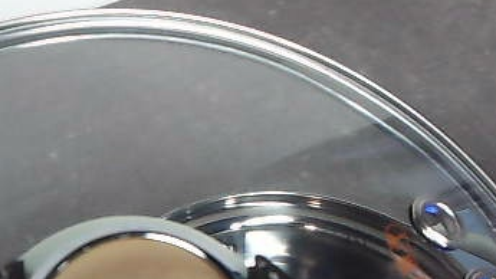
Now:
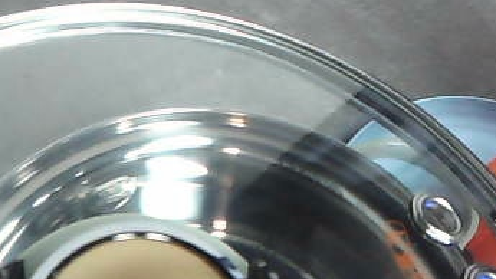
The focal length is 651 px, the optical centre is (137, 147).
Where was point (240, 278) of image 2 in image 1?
moved
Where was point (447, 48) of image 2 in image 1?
out of view
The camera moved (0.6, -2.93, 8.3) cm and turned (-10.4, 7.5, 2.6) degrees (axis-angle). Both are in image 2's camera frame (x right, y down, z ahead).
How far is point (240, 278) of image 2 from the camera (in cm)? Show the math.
Match in image 1: it moved, so can't triangulate
Estimated depth: about 11.3 cm
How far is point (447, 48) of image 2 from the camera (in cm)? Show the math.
Match in image 1: out of view, so can't triangulate
Estimated depth: about 53.7 cm
